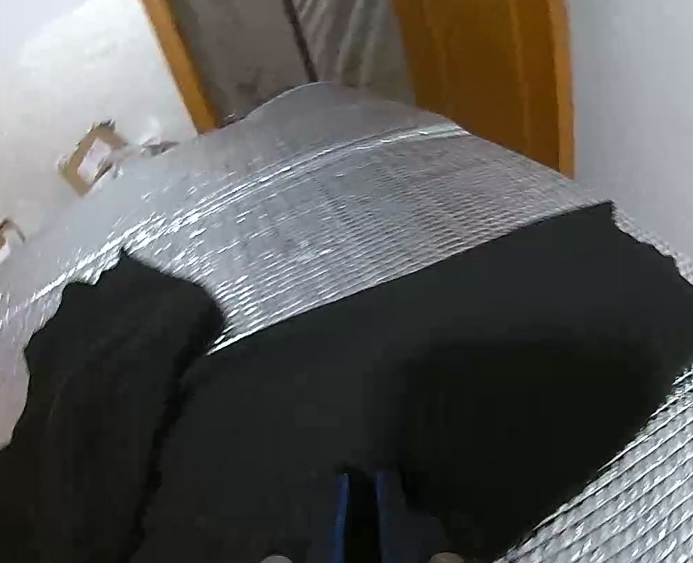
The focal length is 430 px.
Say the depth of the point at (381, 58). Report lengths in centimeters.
Approximately 159.5 cm.

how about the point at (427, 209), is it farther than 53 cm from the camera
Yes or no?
No.

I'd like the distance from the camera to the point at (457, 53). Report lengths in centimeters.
Approximately 111.5 cm.

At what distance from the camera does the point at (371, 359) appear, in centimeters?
Approximately 14.6 cm.

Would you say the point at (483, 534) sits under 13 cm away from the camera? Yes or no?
Yes.

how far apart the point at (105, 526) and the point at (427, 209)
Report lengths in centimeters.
Approximately 21.9 cm.

